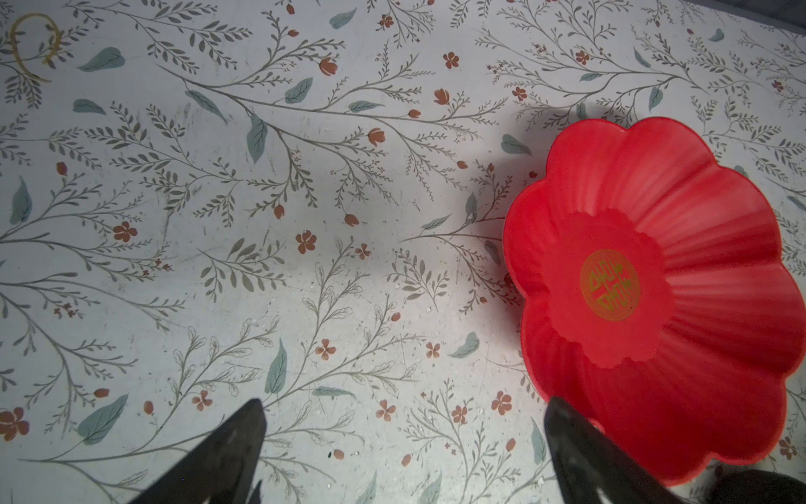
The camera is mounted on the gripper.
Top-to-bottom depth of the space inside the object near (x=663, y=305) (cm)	4.8 centimeters
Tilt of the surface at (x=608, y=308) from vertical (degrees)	90°
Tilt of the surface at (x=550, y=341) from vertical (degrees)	54°
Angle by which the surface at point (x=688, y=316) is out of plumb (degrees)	54°
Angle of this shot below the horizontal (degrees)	77°
